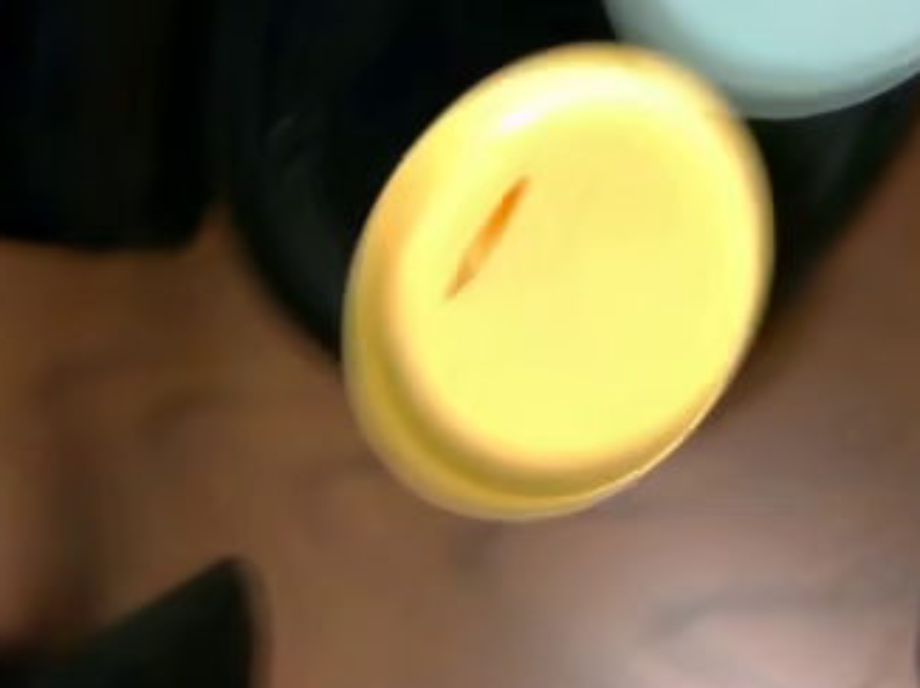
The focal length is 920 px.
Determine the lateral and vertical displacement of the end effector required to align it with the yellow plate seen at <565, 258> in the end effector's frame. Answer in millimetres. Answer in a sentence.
In the gripper's own frame, pointing the fingers straight at the yellow plate seen at <565, 258> calls for a shift of 10 mm to the left and 73 mm down.

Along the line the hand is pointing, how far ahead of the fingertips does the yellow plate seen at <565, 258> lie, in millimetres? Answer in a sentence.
The along-axis distance from the fingertips to the yellow plate seen at <565, 258> works out to 287 mm.

